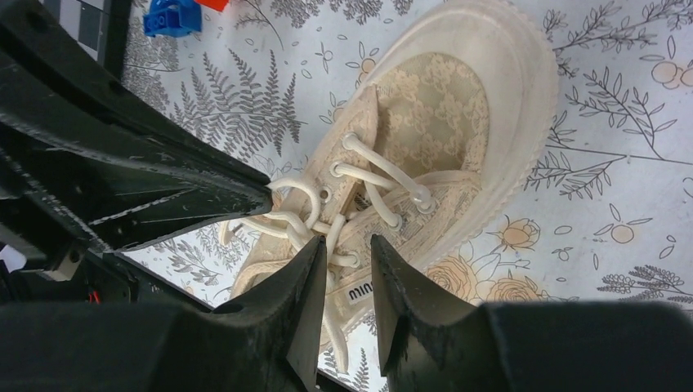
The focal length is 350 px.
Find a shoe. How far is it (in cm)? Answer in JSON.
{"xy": [422, 161], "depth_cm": 18.6}
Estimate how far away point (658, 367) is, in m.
0.03
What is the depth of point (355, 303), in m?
0.18
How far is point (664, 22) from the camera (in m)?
0.16
